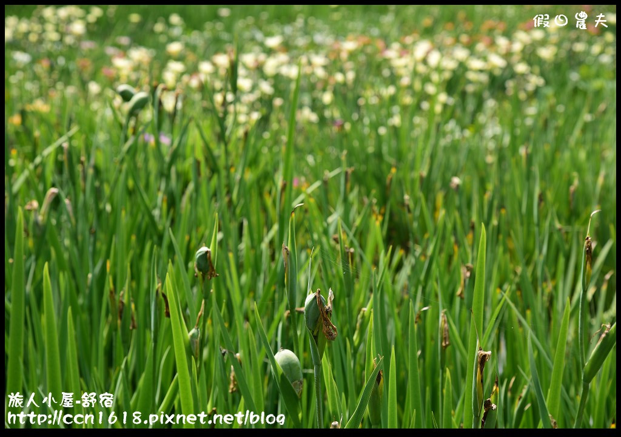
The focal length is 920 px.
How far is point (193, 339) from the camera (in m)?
0.917
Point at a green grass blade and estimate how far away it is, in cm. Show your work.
Pixel: (473, 329)
Opposite edges: (467, 422), (483, 226)
Size in the image = sqrt((483 - 467)^2 + (422 - 226)^2) = 197 px
Real size ≈ 18.0 cm
Distance from the camera = focal length * real size / size in the image = 920 * 18.0 / 197 = 84.1 cm
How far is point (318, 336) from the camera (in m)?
0.783
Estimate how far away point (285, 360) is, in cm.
80.1
